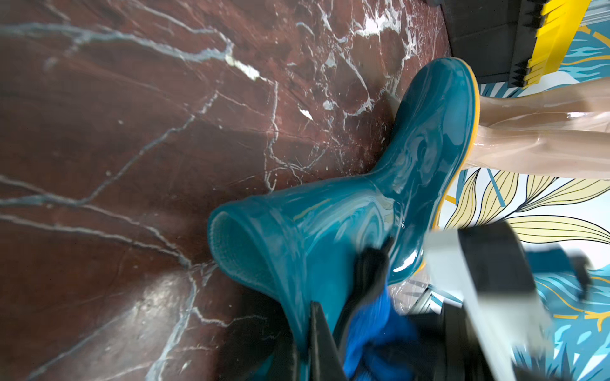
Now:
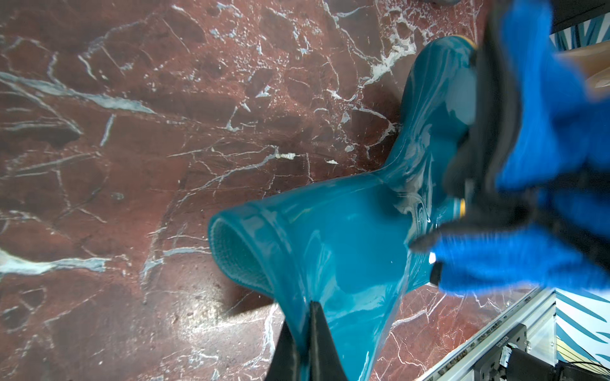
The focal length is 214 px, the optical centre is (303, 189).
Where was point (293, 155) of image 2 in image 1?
[255, 74]
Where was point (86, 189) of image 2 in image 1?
out of view
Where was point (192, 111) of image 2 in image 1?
out of view
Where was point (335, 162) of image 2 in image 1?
[309, 115]
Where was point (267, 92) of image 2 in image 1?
out of view
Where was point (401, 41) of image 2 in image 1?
[393, 11]
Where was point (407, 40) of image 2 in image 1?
[396, 13]
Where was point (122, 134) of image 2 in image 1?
out of view
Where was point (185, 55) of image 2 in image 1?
out of view
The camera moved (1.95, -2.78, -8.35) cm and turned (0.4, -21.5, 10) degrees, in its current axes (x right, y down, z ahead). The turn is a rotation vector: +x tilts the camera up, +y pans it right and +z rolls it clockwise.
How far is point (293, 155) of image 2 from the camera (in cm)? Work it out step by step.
Same point in image 1: (255, 74)
Lens distortion: small, but non-square pixels can throw off triangulation
Estimated depth ≈ 20.9 cm
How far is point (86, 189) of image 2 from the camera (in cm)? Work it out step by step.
Same point in image 1: out of view, so can't triangulate
Estimated depth ≈ 14.0 cm
